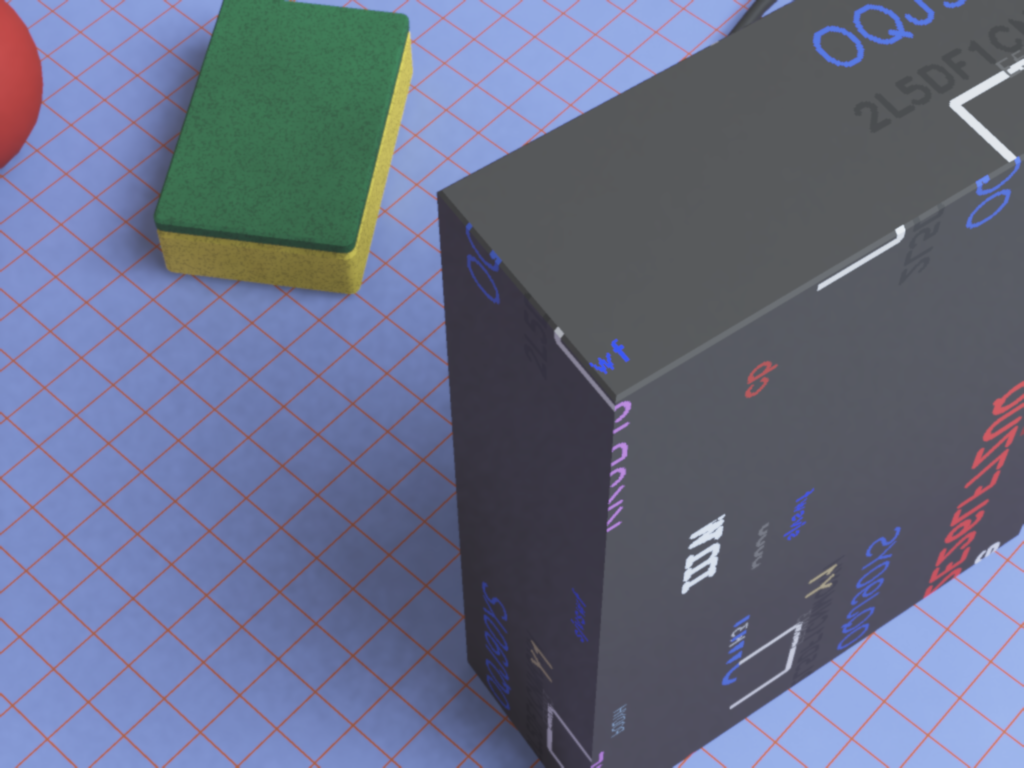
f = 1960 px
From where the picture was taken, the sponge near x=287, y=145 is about 62.8 cm away.
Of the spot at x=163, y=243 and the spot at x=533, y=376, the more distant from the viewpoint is the spot at x=163, y=243.
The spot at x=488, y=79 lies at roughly 68.0 cm from the camera.
